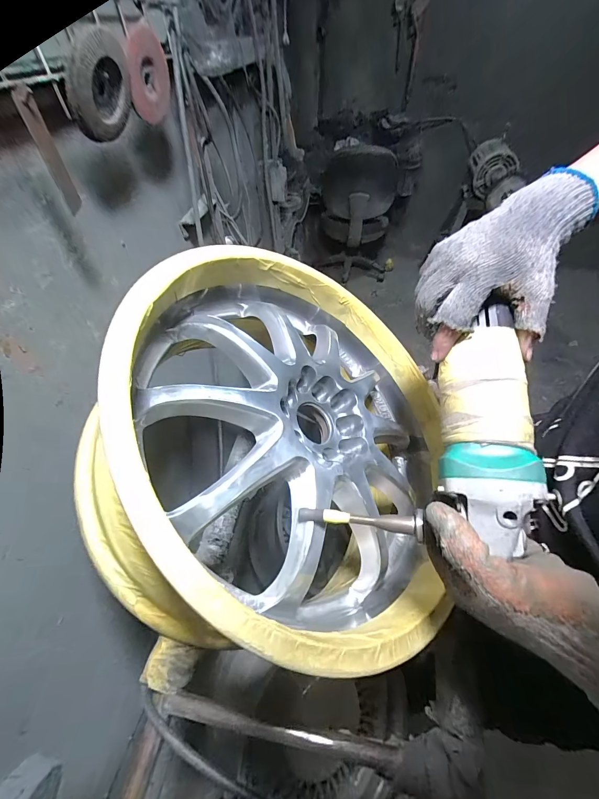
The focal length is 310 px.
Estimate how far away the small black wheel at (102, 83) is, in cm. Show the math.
Edge pixels: (91, 25), (103, 143)
Actual size ≈ 13.5 cm
Size in the image = √((103 − 91)² + (143 − 25)²) = 119 px
Depth = focal length × actual size ÷ size in the image = 310 × 13.5 ÷ 119 = 35.2 cm
